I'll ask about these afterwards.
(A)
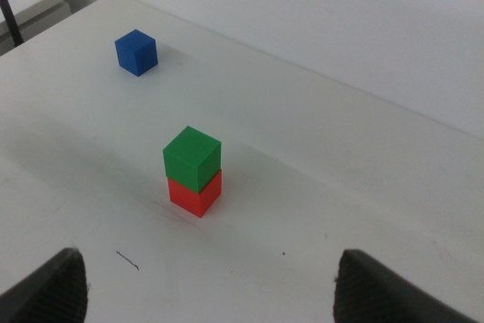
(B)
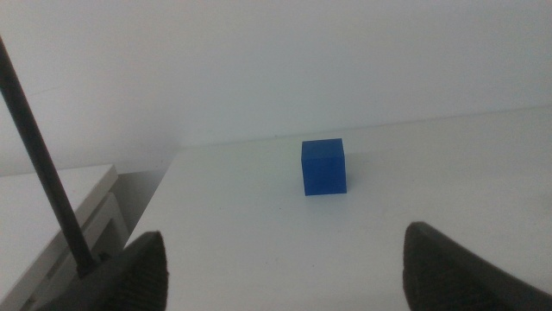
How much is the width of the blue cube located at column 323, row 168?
5.0 centimeters.
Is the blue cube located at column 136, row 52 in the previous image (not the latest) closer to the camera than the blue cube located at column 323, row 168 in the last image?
No.
